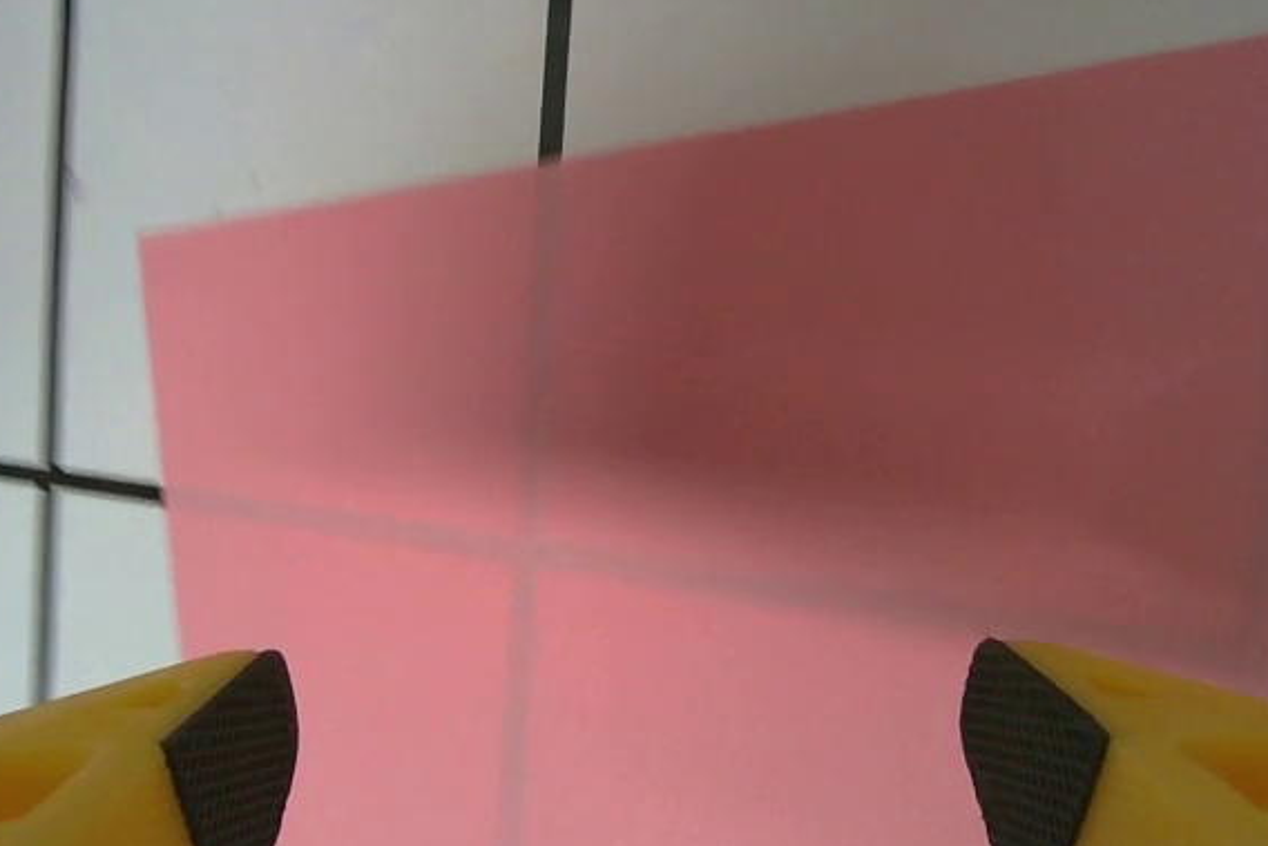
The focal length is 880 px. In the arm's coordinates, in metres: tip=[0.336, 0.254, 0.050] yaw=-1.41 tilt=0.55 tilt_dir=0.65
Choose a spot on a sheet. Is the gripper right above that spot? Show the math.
Sheet: at (789, 380)
Where the gripper would land: (702, 600)
Error right in the picture ~ 0.014 m
Error up in the picture ~ 0.032 m
Picture right, in the arm's axes = (cos(yaw), sin(yaw)) = (cos(-1.41), sin(-1.41)) = (0.160, -0.987)
Picture up, in the arm's axes = (-sin(yaw), cos(yaw)) = (0.987, 0.160)
Move = error right * picture right + error up * picture up = 0.014 * (0.160, -0.987) + 0.032 * (0.987, 0.160) = (0.034, -0.009) m
New position = tip + move = (0.336, 0.254) + (0.034, -0.009) = (0.370, 0.245) m
Distance to move = sqrt(0.034**2 + (-0.009)**2) = 0.035 m
Lined up (within 0.02 m)? 0.035 >= 0.02, so no
